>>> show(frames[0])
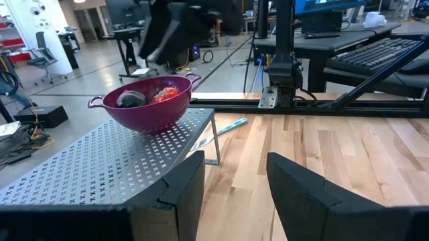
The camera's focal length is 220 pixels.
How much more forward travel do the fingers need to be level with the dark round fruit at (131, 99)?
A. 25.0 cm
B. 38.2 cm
A.
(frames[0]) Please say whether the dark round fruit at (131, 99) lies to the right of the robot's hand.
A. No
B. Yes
A.
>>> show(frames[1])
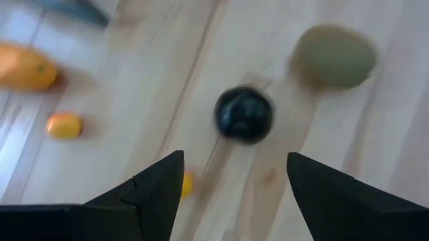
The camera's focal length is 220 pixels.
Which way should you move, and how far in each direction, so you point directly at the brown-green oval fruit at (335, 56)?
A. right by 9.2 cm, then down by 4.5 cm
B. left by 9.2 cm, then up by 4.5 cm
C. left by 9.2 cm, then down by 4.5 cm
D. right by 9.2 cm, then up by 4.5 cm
D.
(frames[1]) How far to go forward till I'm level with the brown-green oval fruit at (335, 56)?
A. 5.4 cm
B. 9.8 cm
B.
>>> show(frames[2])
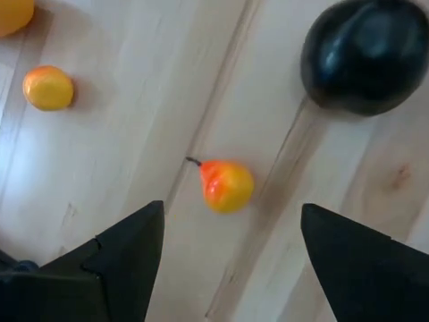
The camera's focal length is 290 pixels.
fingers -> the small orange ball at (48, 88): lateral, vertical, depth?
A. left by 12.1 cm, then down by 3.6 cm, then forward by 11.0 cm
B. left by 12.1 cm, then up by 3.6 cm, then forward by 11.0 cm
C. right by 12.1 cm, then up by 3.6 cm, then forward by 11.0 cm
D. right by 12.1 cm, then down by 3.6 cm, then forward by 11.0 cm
B.
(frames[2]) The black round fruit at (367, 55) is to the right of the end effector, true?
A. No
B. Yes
B.
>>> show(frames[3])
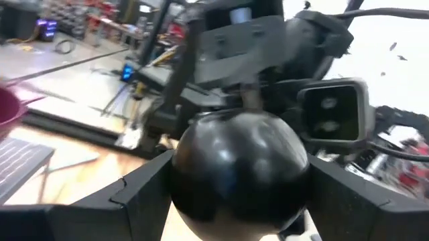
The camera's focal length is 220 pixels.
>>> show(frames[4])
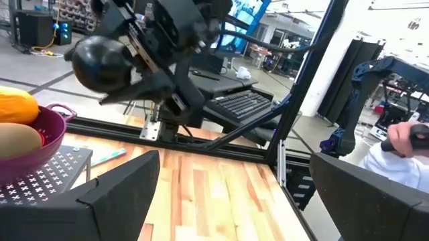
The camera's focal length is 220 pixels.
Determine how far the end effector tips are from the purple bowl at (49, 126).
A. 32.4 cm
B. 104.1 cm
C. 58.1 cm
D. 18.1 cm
A.
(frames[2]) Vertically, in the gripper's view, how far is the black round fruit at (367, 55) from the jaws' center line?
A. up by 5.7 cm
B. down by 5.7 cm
A.
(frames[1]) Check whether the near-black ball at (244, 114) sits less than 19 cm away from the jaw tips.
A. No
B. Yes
B.
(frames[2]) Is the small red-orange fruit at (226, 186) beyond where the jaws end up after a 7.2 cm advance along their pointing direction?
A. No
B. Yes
A.
